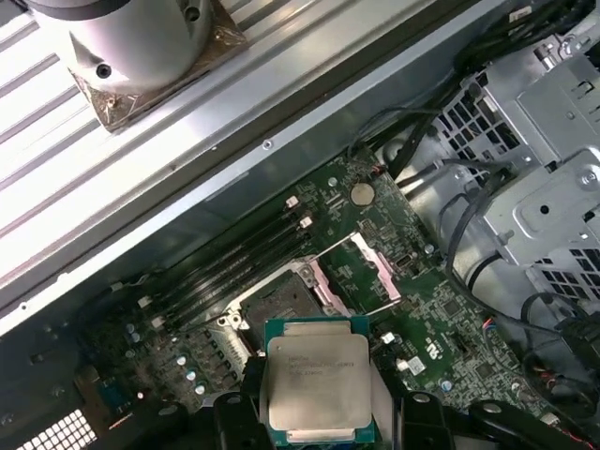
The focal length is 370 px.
<question>Which is nearer to the camera, would you say: the cpu located at column 314, row 381 or the spot at column 241, row 162?</question>
<answer>The cpu located at column 314, row 381</answer>
<question>Is it more than 10 centimeters from the camera to the spot at column 298, row 230? Answer yes or no.</question>
<answer>Yes</answer>
<question>Work out how far the spot at column 191, row 20 is from the camera's viewpoint. (Unit: centimetres)</question>
<answer>About 33.5 centimeters</answer>
<question>is the spot at column 550, row 18 further away than 58 centimeters from cam
Answer yes or no.</question>
<answer>No</answer>
<question>What's the range from the camera to the spot at column 547, row 300? (Unit: centimetres)</question>
<answer>About 32.9 centimeters</answer>
<question>Depth reading at the spot at column 283, row 193? (Unit: centimetres)</question>
<answer>About 32.4 centimeters</answer>
